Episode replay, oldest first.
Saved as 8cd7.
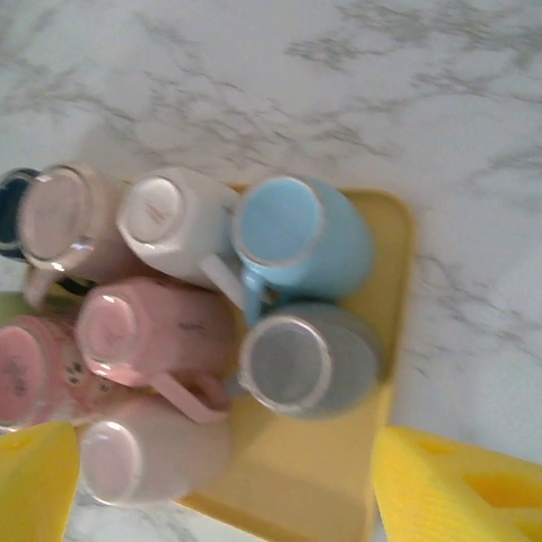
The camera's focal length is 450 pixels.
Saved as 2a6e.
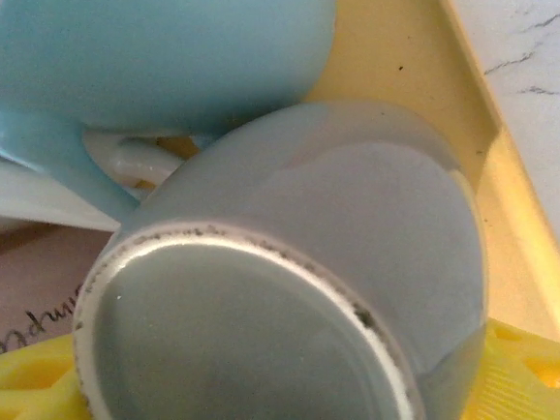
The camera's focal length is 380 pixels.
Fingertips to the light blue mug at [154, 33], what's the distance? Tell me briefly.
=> Approximately 7.4 centimetres.
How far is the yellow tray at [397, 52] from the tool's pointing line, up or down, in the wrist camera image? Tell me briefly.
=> Should be 6.1 centimetres up.
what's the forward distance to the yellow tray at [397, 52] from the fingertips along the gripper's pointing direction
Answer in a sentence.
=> The yellow tray at [397, 52] is 6.8 centimetres ahead.
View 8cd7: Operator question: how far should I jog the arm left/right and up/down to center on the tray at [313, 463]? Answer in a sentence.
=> 6.5 centimetres right and 19.2 centimetres down should do it.
